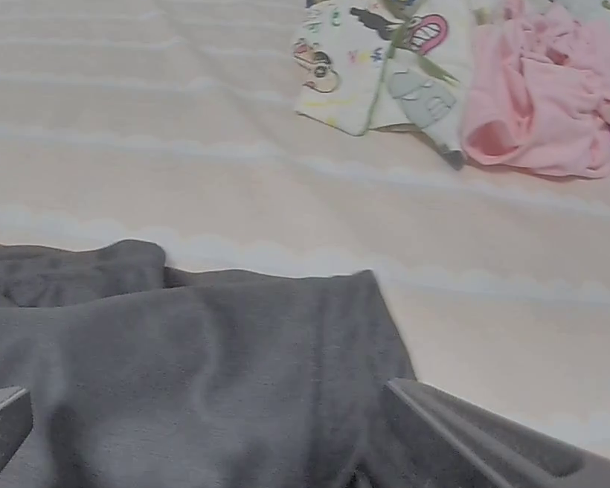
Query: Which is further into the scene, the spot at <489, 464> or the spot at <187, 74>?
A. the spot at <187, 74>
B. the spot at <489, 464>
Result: A.
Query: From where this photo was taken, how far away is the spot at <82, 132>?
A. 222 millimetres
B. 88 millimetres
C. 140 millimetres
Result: A.
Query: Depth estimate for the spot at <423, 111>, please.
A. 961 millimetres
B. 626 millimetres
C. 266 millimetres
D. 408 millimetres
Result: C.
